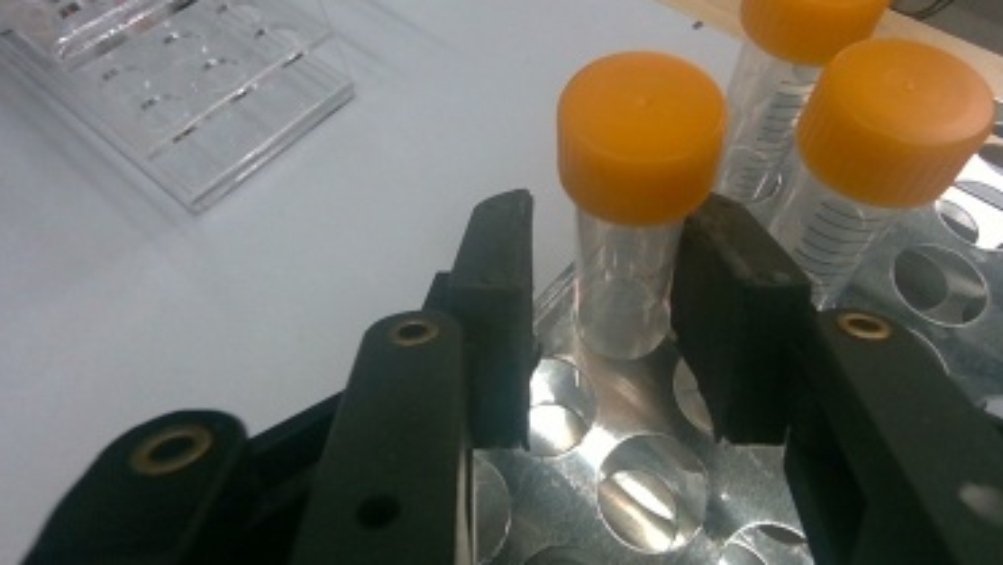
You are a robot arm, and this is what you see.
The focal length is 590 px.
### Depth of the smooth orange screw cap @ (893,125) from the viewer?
7.1 centimeters.

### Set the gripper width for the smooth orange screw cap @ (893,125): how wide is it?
2.0 centimeters.

